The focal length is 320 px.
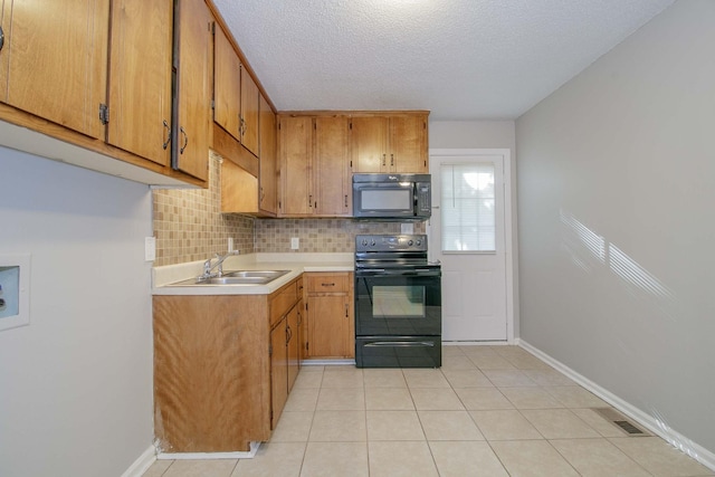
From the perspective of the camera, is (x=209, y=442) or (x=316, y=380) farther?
(x=316, y=380)

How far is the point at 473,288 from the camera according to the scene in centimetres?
330

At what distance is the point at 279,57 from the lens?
2.13 metres

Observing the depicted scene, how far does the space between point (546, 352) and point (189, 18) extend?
11.2 ft

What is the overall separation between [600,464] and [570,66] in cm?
247

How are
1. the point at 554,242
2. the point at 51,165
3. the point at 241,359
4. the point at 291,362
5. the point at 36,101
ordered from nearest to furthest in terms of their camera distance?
the point at 36,101 → the point at 51,165 → the point at 241,359 → the point at 291,362 → the point at 554,242

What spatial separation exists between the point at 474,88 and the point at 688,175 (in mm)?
1529

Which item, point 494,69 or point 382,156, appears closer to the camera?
point 494,69

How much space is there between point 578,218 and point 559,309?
0.78m

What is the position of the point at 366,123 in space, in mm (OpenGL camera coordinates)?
(90, 1096, -3018)

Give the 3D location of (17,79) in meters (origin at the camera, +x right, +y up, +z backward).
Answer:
(-0.75, 0.35, -0.70)

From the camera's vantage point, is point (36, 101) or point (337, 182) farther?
point (337, 182)

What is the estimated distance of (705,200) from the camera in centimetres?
152

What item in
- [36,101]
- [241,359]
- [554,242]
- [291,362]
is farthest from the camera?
[554,242]

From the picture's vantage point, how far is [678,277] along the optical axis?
1.65 meters

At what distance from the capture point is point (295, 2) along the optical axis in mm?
1646

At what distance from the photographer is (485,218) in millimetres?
3320

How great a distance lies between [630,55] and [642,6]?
1.00 ft

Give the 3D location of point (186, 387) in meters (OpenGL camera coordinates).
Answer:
(-0.86, -0.74, -1.58)

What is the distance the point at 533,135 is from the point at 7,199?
3500mm

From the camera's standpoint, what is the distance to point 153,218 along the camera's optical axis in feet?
5.43

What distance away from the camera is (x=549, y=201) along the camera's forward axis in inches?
108

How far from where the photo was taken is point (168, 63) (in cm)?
129
